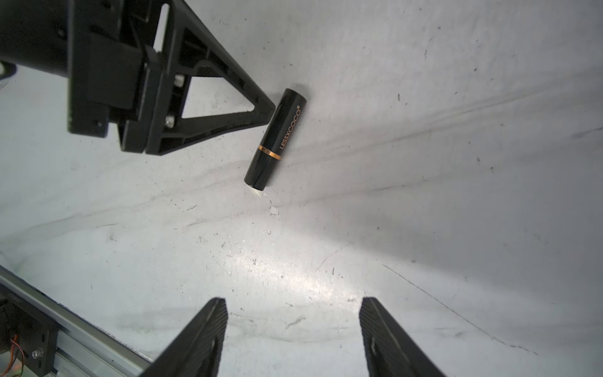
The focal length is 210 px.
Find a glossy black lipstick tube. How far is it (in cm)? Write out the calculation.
Pixel: (290, 109)
Endpoints: (264, 134), (286, 145)
Span in the image = √((286 − 264)² + (145 − 134)²) = 25 px
Real span ≈ 2.0 cm
Depth = focal length × real span ÷ span in the image = 210 × 2.0 ÷ 25 = 16.8 cm
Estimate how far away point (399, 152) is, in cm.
15.7
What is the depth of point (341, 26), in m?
0.171
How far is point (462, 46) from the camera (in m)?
0.146
